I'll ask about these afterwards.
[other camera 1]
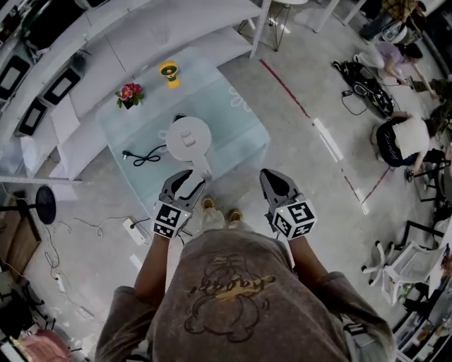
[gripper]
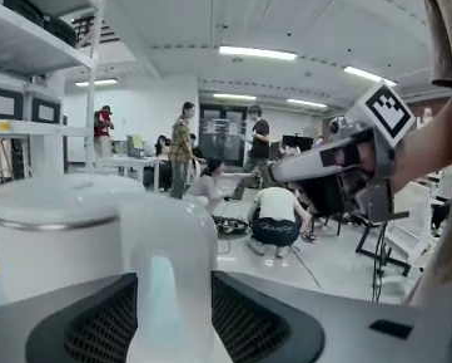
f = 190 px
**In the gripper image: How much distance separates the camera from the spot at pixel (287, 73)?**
about 4.02 m

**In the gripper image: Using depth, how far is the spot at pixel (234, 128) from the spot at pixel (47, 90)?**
about 4.69 m

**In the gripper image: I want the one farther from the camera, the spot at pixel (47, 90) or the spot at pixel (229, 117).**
the spot at pixel (229, 117)

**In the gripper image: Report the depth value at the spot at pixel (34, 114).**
about 0.64 m

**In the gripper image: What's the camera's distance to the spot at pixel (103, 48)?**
about 2.89 m

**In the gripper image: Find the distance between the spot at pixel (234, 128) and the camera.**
about 5.14 m

